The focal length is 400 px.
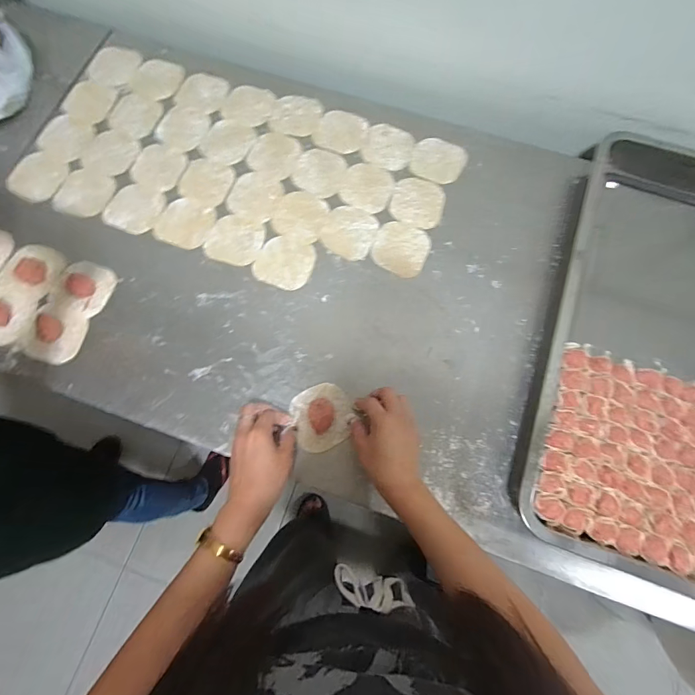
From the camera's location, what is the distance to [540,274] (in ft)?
1.907

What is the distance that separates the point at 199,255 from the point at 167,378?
184 mm

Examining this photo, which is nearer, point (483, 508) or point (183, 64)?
point (483, 508)

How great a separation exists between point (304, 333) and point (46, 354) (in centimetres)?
34.4

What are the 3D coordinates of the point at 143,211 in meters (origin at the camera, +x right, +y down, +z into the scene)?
(-0.308, -0.206, 0.599)

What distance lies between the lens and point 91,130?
2.089ft

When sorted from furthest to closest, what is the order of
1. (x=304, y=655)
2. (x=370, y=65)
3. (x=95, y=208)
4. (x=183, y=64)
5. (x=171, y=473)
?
(x=171, y=473), (x=370, y=65), (x=183, y=64), (x=95, y=208), (x=304, y=655)

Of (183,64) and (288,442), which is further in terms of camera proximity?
(183,64)

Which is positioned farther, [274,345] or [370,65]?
[370,65]

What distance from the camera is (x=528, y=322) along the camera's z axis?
55.4cm

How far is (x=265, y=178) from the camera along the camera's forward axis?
0.616 meters

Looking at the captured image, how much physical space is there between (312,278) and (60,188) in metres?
0.414

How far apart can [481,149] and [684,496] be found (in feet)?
1.800

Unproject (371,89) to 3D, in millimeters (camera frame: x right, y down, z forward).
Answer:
(53, -563, 863)

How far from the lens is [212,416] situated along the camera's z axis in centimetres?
51.8

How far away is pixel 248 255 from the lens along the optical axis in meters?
0.581

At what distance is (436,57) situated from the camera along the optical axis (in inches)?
31.15

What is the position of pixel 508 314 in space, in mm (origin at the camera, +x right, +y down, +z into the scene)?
(228, -47, 559)

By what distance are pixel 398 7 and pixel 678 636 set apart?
1.332 metres

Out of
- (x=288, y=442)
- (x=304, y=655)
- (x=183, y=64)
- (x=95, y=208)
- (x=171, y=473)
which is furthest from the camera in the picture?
(x=171, y=473)

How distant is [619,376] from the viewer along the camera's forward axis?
50.4cm

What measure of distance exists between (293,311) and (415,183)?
280mm

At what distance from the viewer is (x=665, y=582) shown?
1.419 feet
